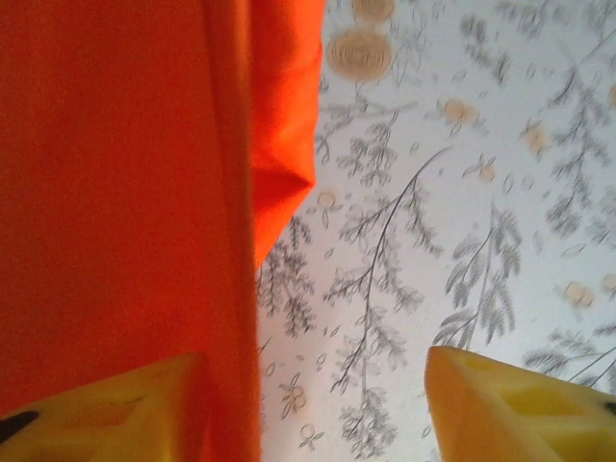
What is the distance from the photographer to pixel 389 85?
0.218 m

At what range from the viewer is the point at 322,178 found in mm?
198

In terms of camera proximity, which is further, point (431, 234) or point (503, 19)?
point (503, 19)

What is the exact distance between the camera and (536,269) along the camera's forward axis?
18.9cm

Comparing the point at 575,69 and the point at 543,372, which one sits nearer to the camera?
the point at 543,372

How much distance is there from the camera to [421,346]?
0.574 ft

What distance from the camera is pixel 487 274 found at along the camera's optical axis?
0.187 m

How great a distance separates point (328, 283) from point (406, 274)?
39 mm

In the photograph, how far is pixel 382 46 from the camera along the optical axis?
0.226 m

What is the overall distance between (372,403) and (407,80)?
0.177 m

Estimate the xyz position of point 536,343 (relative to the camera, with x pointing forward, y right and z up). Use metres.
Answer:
(0.178, 0.108, -0.053)

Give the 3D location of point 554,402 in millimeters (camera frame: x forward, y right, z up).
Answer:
(67, 44, -31)

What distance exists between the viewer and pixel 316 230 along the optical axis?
189 mm

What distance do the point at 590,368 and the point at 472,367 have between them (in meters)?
0.142

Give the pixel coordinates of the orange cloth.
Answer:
(125,192)

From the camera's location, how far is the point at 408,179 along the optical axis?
0.200 metres

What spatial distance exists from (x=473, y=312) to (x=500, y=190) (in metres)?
0.069
